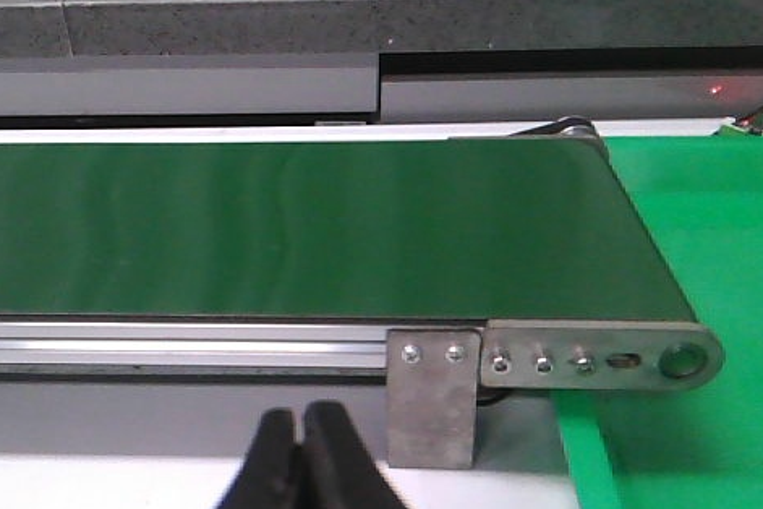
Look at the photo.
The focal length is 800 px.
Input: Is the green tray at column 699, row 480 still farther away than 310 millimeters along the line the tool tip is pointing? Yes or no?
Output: no
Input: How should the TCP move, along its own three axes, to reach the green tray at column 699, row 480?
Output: 5.8 inches to the right; 4.5 inches down; 6.1 inches forward
